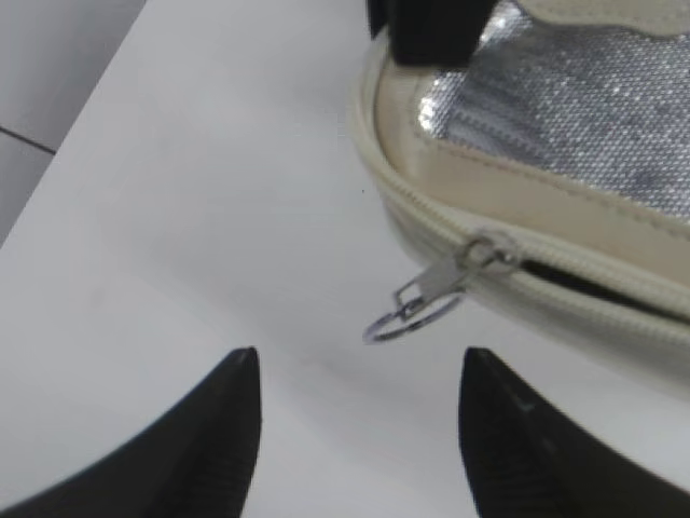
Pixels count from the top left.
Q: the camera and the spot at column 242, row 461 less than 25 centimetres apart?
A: yes
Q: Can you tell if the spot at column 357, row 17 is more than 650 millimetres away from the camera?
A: no
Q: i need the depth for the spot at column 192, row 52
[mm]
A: about 373 millimetres
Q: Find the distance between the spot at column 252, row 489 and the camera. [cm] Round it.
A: about 28 centimetres
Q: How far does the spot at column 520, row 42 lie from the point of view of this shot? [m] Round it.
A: about 0.13 metres
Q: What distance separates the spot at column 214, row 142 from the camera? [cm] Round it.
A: about 35 centimetres
